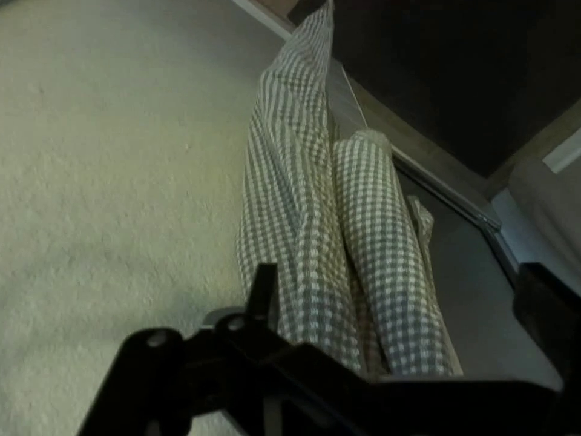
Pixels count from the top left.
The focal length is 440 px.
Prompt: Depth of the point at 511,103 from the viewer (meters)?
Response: 1.373 m, roughly.

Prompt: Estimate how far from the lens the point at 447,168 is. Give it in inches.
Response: The depth is 60.0 in.

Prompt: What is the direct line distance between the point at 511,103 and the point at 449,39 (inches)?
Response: Looks like 12.4 in.

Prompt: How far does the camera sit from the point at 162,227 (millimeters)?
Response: Close to 399 mm.

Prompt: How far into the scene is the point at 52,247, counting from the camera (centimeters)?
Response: Looks like 32.2 cm.

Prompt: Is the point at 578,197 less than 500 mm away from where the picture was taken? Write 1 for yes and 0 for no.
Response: 0

